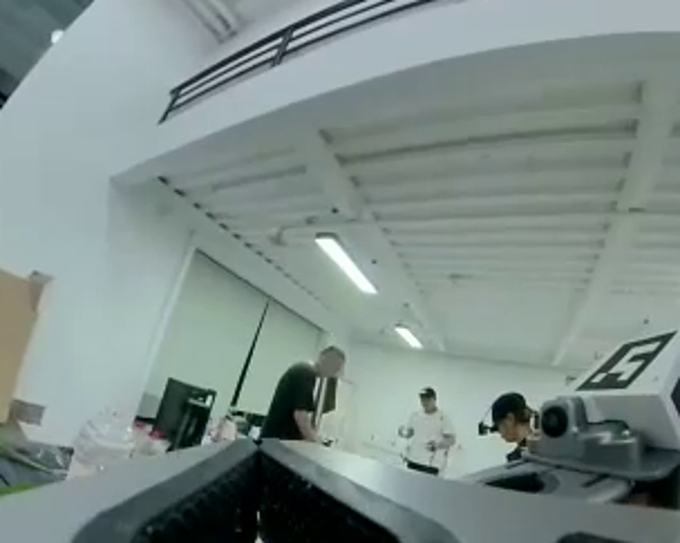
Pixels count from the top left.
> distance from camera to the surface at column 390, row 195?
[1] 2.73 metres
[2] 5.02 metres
[1]
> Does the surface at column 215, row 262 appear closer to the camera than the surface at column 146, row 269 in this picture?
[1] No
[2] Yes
[1]
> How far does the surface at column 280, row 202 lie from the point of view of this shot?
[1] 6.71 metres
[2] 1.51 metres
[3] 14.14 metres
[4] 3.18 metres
[4]
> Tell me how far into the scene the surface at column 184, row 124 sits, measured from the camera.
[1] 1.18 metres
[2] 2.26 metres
[2]
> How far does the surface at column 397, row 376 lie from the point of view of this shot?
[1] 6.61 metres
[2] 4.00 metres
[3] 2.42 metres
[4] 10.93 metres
[1]
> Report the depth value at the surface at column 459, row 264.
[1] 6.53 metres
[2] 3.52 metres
[2]
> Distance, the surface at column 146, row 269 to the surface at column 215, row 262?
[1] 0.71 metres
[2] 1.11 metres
[2]
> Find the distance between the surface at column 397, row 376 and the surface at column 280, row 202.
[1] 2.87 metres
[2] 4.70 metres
[2]
